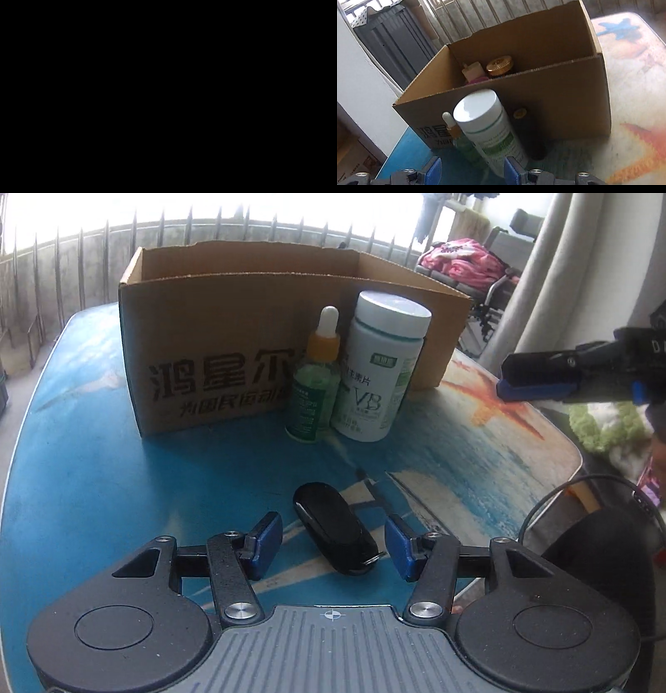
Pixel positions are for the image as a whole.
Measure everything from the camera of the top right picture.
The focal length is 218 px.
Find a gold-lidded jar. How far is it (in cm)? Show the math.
Position in the image: (500, 65)
Edge pixels: (487, 71), (513, 62)
Apparent span = √((513 - 487)² + (71 - 62)²) = 28 px
Real span ≈ 5.5 cm
Distance = focal length × real span / apparent span = 218 × 5.5 / 28 = 42.8 cm
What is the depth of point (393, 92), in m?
1.12
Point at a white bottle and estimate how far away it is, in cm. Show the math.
Position in the image: (489, 129)
Edge pixels: (473, 144), (510, 123)
Apparent span = √((510 - 473)² + (144 - 123)²) = 43 px
Real span ≈ 4.6 cm
Distance = focal length × real span / apparent span = 218 × 4.6 / 43 = 23.3 cm
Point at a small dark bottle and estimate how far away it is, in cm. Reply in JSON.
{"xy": [536, 144], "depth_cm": 25.6}
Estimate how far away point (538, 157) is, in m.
0.27
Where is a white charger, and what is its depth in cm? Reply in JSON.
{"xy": [472, 71], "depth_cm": 45.5}
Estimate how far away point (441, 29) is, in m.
2.10
